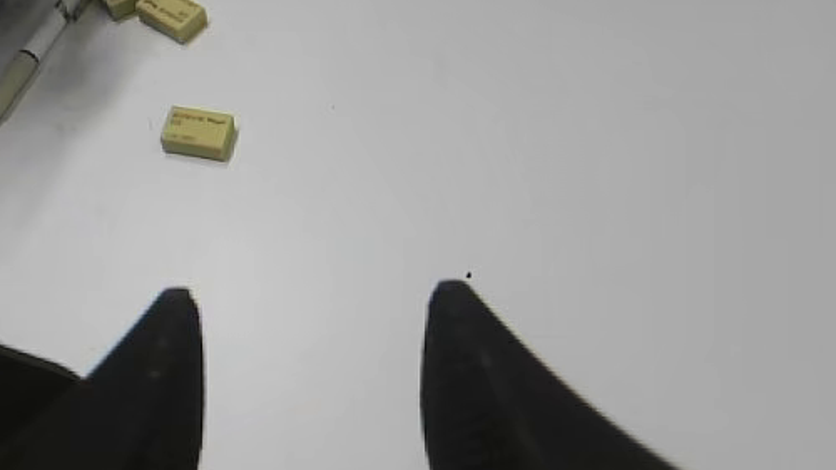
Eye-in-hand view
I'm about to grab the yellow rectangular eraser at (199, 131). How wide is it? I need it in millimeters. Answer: 23 millimeters
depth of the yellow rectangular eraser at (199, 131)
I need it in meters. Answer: 0.376 meters
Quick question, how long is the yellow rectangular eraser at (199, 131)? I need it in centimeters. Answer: 3.4 centimeters
